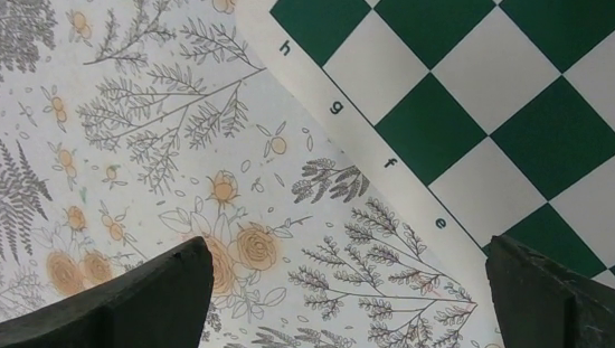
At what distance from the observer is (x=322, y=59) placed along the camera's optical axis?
0.747 feet

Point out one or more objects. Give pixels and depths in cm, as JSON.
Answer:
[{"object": "green-and-white chequered board", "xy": [601, 80], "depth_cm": 17.3}]

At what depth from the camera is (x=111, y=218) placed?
336 mm

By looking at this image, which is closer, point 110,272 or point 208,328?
point 208,328

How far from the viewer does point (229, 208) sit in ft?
0.93

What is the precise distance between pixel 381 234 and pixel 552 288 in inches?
5.60

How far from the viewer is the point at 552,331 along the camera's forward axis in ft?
0.32

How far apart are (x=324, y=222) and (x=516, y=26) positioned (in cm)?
13.0

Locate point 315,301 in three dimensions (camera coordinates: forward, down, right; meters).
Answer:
(0.270, 0.071, 0.005)

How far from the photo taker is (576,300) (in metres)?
0.09

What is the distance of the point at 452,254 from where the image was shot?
0.22 metres

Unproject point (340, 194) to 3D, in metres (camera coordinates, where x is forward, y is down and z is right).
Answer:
(0.243, 0.010, 0.017)

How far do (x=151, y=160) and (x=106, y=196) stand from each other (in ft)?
0.17

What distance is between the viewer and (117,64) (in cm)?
29.4

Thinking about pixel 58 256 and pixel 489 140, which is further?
pixel 58 256

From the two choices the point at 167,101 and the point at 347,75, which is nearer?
the point at 347,75

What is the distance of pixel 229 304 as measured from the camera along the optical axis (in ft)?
1.00

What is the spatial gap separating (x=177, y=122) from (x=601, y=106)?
215 mm
